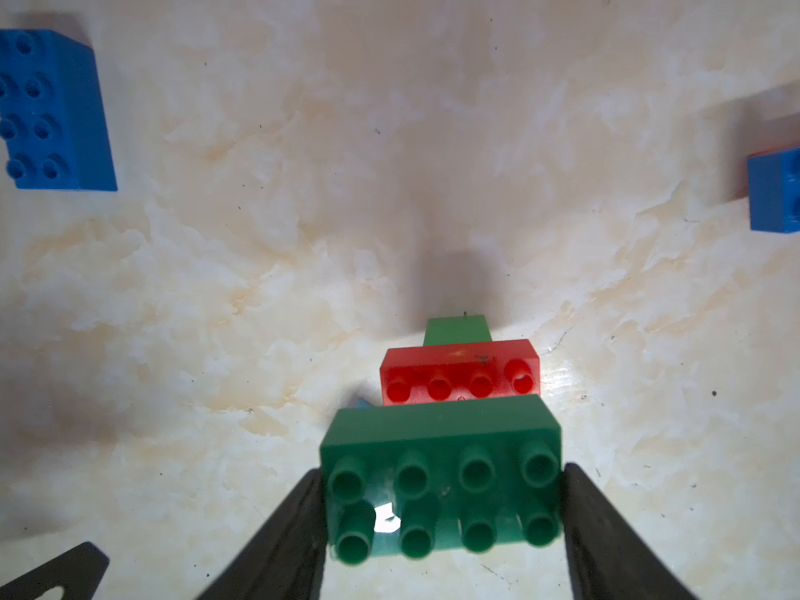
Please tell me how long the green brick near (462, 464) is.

About 5.6 centimeters

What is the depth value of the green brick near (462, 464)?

About 8.1 centimeters

